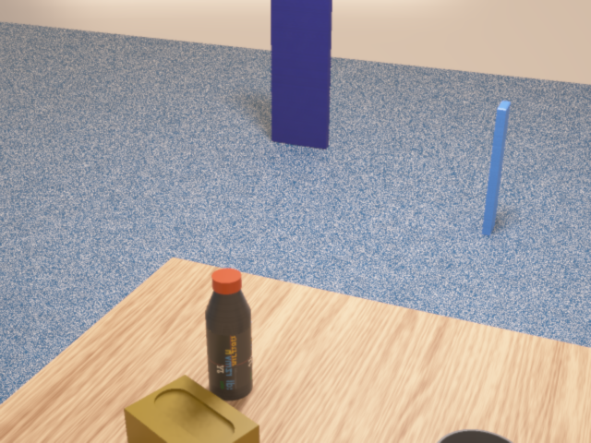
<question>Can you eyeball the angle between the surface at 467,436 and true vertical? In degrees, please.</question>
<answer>1°</answer>
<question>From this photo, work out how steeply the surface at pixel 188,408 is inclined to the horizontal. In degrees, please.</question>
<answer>0°</answer>
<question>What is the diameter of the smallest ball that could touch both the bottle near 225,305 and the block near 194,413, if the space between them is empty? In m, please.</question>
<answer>0.03 m</answer>
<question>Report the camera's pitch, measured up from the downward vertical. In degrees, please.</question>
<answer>64°</answer>
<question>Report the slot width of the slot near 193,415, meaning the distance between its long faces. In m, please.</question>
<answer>0.04 m</answer>
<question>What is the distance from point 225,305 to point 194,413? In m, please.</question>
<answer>0.11 m</answer>
